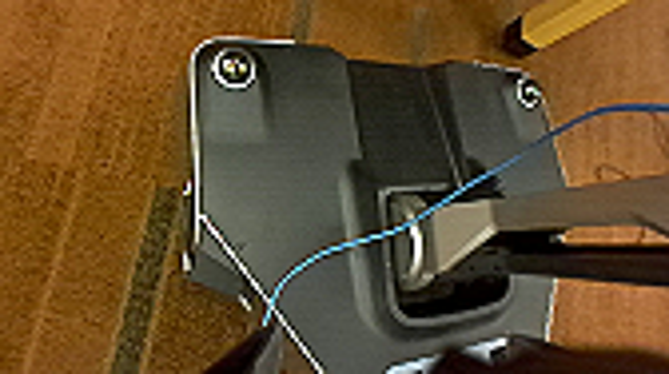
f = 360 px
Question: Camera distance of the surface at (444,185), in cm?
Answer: 58.9 centimeters.

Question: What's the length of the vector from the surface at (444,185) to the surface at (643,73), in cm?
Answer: 124.1 centimeters.

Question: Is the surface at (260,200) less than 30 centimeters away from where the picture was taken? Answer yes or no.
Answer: No.

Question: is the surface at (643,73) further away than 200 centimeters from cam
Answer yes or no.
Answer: No.

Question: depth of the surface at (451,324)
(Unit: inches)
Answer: 19.3 inches.

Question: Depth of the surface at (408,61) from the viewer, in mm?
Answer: 934 millimeters.

